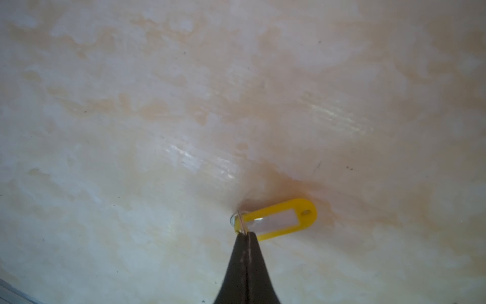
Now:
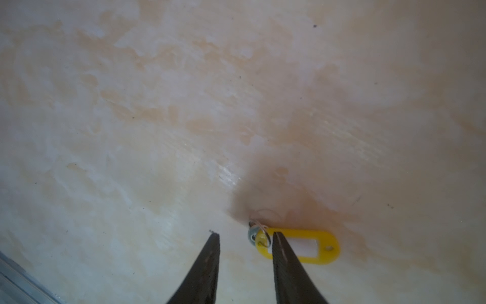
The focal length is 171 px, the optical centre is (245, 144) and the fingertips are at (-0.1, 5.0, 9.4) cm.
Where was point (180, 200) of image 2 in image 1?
[148, 191]
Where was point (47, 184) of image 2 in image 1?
[13, 194]
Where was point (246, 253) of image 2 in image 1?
[222, 236]
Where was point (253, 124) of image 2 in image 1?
[206, 102]
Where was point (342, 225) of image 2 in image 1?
[308, 193]
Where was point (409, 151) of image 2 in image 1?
[360, 109]
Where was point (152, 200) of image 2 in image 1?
[121, 195]
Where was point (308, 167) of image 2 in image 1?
[267, 139]
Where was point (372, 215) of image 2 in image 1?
[334, 179]
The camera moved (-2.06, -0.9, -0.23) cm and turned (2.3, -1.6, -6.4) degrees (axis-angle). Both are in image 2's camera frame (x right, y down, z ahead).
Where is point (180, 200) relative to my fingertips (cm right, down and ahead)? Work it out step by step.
Match in image 1: (148, 191)
Lens distortion: small
With the camera's turn undone = (148, 191) rotated by (-2.3, 1.6, 6.4) degrees = (148, 187)
Shift in x = 148 - 180 = -32 px
Pixels from centre = 148 - 245 = -97 px
Depth = (focal length * move right - pixels from centre * move ahead) / shift = (171 * (-2.06) - (-97) * (-0.23)) / (-32) = (-352.26 - 22.31) / (-32) = -374.57 / (-32) = 11.7 cm
Right of the camera ≈ -4.5 cm
Down from the camera ≈ 3.5 cm
From the fingertips = (right, down, depth) - fingertips = (-4.5, 3.5, 11.7) - (-0.1, 5.0, 9.4) = (-4.4, -1.5, 2.3) cm
Between the fingers? no
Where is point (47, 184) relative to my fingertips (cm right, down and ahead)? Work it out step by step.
Match in image 1: (13, 194)
Lens distortion: small
With the camera's turn undone = (13, 194) rotated by (-2.3, 1.6, 6.4) degrees = (20, 174)
Shift in x = 20 - 47 = -27 px
Pixels from centre = 20 - 245 = -225 px
Depth = (focal length * move right - pixels from centre * move ahead) / shift = (171 * (-2.06) - (-225) * (-0.23)) / (-27) = (-352.26 - 51.75) / (-27) = -404.01 / (-27) = 15.0 cm
Right of the camera ≈ -17.5 cm
Down from the camera ≈ 3.3 cm
From the fingertips = (right, down, depth) - fingertips = (-17.5, 3.3, 15.0) - (-0.1, 5.0, 9.4) = (-17.4, -1.7, 5.6) cm
Between the fingers? no
